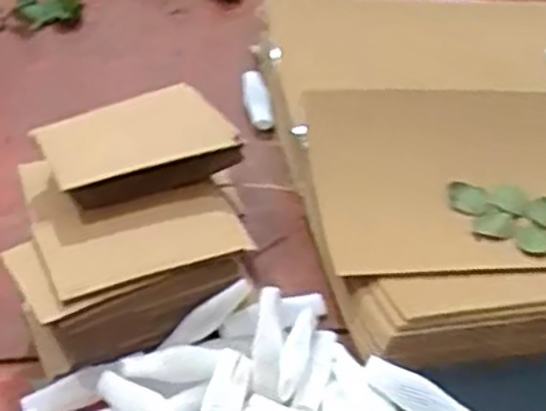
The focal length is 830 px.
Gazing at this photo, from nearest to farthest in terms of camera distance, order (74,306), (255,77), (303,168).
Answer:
(74,306) → (303,168) → (255,77)

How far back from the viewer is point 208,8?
1.074 metres

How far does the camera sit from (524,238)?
0.707 meters

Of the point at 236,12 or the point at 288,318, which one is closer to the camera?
the point at 288,318

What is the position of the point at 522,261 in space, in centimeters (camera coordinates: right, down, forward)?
(20.2, 4.5, 67.5)

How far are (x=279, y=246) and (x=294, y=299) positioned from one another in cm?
8.3

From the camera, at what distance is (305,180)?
2.580ft

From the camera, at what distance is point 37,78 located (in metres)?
0.925

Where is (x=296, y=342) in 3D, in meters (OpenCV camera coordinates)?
(0.018, 0.102, 0.619)

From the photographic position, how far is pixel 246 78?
917 millimetres

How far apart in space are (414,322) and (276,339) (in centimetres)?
10.5

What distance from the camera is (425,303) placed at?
611 mm

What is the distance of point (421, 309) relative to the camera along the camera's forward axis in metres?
0.606

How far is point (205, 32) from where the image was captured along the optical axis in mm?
1005

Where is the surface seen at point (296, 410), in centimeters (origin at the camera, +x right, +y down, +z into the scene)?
(1.6, 14.0, 56.5)

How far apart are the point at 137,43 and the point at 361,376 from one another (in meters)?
0.573

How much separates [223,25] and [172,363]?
545 millimetres

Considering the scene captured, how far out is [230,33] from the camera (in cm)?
98.8

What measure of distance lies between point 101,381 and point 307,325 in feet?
0.534

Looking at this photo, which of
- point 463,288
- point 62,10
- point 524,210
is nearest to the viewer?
point 463,288

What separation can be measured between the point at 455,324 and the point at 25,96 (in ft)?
1.731

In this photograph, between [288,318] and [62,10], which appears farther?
[62,10]

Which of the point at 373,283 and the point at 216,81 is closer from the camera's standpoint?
the point at 373,283
